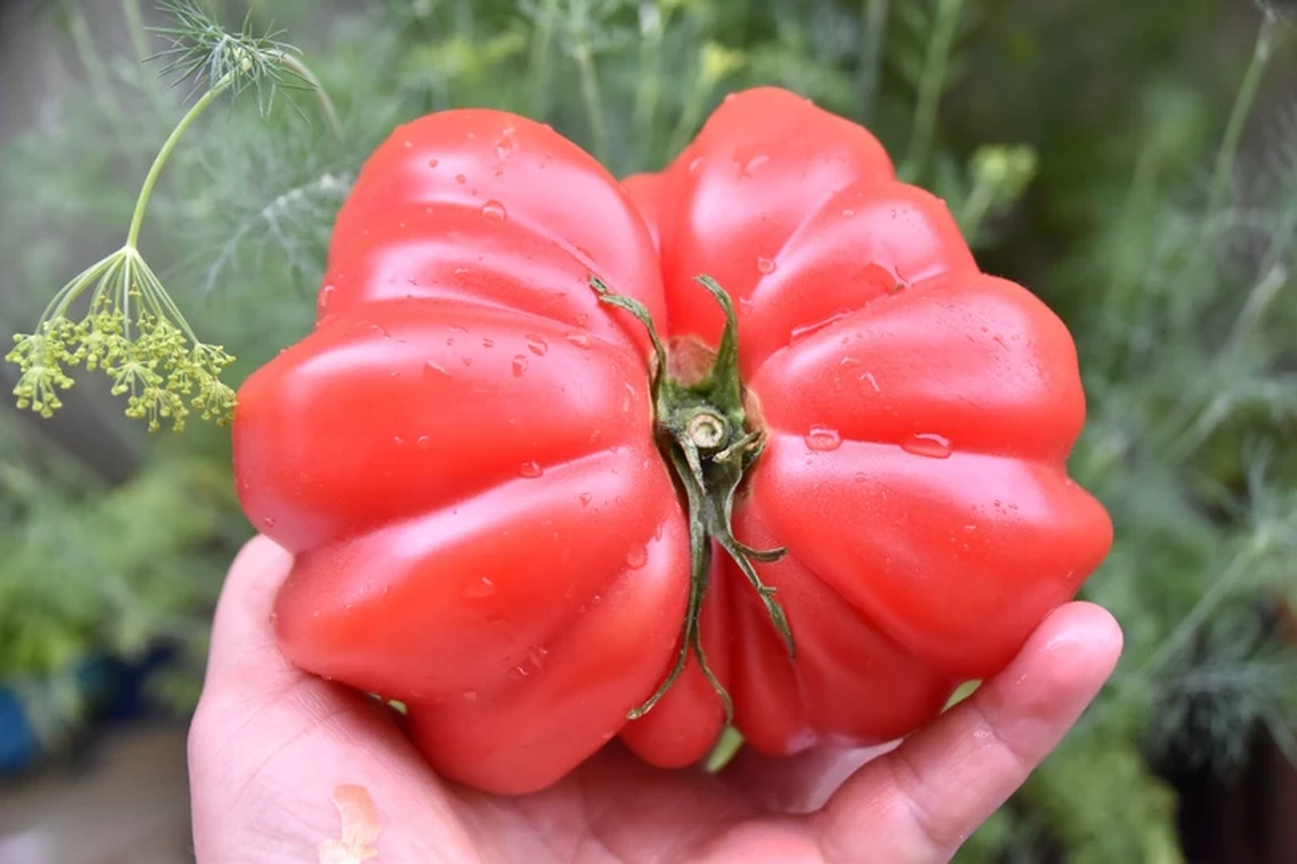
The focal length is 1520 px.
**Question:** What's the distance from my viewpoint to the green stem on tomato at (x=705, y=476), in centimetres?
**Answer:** 23.2 cm

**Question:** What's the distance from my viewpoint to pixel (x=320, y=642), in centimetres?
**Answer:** 21.8 cm

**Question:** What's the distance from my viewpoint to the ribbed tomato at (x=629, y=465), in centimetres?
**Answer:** 22.1 cm

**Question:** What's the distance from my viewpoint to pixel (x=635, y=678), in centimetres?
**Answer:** 22.5 cm

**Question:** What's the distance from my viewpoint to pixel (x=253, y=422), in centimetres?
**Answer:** 22.0 cm

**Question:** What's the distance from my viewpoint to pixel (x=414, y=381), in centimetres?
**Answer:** 21.4 cm

